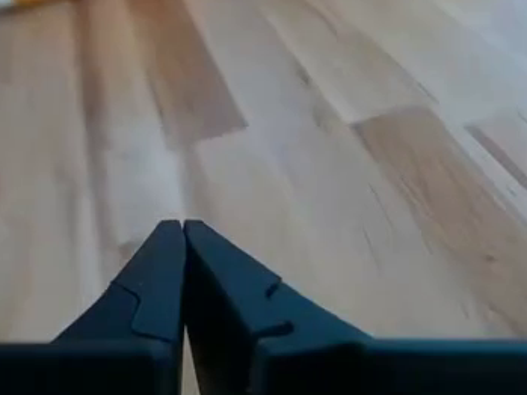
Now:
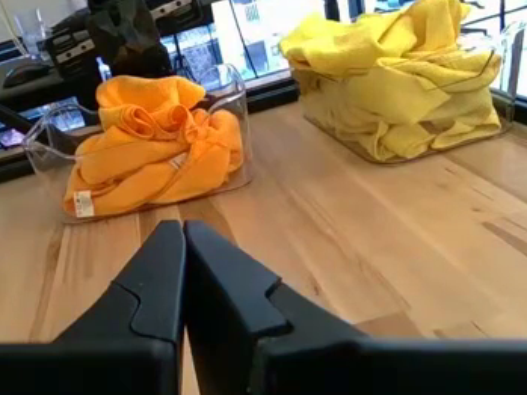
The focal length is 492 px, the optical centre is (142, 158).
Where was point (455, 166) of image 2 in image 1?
out of view
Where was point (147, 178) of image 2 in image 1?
out of view
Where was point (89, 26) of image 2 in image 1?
out of view
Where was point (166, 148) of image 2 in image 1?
out of view
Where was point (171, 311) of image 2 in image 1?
on the gripper
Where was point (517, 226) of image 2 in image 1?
out of view
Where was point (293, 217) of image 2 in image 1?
out of view
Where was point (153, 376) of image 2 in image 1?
on the gripper
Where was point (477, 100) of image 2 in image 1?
out of view
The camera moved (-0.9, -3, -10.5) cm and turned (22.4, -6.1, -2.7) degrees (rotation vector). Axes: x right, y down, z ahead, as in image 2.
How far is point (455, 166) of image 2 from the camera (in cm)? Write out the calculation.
In image 1: out of view, so can't triangulate
Depth ≈ 46.3 cm
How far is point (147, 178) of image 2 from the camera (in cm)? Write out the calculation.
In image 1: out of view, so can't triangulate
Depth ≈ 54.0 cm
